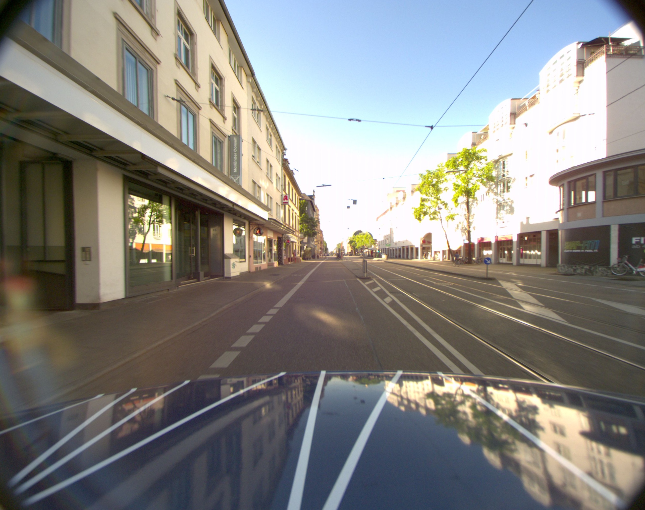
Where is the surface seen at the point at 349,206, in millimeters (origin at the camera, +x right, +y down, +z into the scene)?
(2221, -4423, 19705)

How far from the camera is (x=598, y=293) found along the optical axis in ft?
30.1

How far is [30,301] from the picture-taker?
5.39 meters

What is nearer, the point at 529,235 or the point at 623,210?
the point at 623,210

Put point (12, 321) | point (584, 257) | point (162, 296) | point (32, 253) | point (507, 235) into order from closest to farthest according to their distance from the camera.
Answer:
point (12, 321)
point (32, 253)
point (162, 296)
point (584, 257)
point (507, 235)

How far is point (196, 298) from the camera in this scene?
7.71m

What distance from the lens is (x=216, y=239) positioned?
1153 centimetres

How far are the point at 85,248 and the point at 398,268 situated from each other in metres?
22.4

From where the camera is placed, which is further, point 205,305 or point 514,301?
point 514,301

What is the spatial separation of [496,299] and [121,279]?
11703 millimetres

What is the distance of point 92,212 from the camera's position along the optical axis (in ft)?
17.5

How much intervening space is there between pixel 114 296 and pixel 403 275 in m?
15.3

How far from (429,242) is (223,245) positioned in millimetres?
48960

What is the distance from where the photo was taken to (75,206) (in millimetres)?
5344

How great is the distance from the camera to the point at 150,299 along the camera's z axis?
6.99m

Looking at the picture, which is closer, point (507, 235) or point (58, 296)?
point (58, 296)

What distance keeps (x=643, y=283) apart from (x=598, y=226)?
3.70m

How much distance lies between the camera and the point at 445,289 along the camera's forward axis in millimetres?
10262

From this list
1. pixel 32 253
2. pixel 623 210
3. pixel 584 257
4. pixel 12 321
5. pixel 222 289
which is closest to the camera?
pixel 12 321

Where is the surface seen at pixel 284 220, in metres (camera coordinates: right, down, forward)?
(-4.65, -4.37, 26.51)

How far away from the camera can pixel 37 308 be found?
5.42m

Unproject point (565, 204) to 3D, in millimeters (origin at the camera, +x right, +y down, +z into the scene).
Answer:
(16024, -3483, 15013)

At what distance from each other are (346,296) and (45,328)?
25.4 feet
